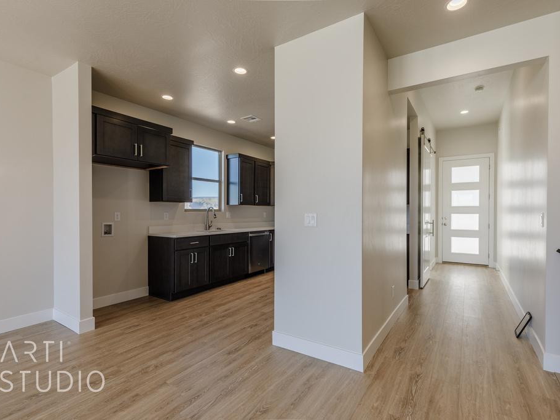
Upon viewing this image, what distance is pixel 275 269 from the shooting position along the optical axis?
8.98ft

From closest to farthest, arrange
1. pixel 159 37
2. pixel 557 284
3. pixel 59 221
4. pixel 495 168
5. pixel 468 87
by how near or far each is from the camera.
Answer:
pixel 557 284
pixel 159 37
pixel 59 221
pixel 468 87
pixel 495 168

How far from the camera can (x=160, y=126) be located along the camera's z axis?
395cm

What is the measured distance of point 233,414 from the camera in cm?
176

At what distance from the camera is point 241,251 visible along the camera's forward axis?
5.04 metres

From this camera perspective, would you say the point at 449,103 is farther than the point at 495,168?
No

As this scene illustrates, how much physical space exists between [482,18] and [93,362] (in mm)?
3994

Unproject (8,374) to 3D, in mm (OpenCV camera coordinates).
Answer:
(-1977, 1195, 2229)

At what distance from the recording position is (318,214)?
2.45 m

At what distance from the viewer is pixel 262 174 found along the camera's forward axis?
6077 millimetres

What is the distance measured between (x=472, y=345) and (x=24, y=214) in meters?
4.51

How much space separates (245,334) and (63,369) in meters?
1.43

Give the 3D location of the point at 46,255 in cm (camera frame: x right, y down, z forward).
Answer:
(-253, 49, 330)

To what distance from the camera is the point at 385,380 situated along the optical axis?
81.9 inches

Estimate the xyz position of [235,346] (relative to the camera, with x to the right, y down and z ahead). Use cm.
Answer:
(-39, 120, 265)

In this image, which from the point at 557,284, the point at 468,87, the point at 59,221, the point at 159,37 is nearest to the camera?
the point at 557,284

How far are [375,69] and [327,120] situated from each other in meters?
0.65

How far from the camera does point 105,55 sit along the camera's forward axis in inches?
112

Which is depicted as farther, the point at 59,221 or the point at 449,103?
the point at 449,103

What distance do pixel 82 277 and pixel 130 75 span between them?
215 centimetres

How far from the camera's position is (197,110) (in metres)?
4.33

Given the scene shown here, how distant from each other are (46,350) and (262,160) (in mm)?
4414
